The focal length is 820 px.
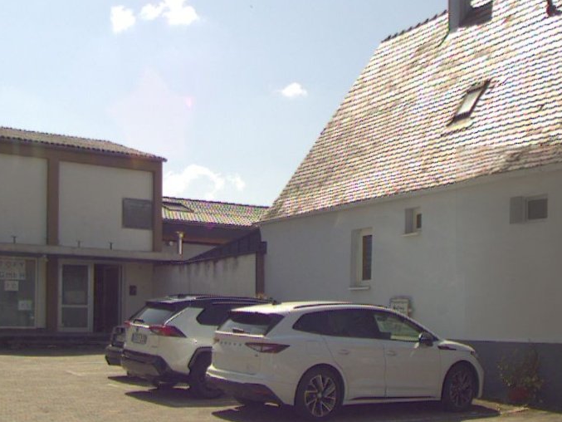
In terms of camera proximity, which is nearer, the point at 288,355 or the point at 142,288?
the point at 288,355

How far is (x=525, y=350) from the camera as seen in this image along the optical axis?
13.8 meters

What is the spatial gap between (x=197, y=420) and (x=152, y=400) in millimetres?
1976

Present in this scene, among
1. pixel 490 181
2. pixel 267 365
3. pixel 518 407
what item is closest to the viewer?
pixel 267 365

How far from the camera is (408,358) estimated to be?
12176 mm

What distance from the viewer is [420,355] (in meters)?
12.3

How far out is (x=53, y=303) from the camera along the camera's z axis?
2516 centimetres

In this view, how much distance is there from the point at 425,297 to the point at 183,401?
19.3 ft

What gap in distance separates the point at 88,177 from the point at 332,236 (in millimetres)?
10808

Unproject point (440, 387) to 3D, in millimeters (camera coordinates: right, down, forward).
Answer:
(2458, 2631, 12619)

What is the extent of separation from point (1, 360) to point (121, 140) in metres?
15.2

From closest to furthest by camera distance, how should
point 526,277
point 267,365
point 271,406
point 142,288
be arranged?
point 267,365 < point 271,406 < point 526,277 < point 142,288

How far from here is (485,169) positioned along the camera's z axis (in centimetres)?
1483

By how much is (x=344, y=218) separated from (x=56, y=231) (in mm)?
11167

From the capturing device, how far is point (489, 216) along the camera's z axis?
48.6 feet

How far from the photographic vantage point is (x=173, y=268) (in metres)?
25.9

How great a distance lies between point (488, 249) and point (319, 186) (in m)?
6.31

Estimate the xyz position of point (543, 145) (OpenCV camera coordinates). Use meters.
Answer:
(4.34, -1.00, 14.13)

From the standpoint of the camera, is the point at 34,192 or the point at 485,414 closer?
the point at 485,414

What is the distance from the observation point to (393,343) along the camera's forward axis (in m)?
12.1

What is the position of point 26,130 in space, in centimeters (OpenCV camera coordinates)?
(-863, -260, 2761)

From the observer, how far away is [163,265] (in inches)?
1045

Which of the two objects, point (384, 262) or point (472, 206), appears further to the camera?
point (384, 262)
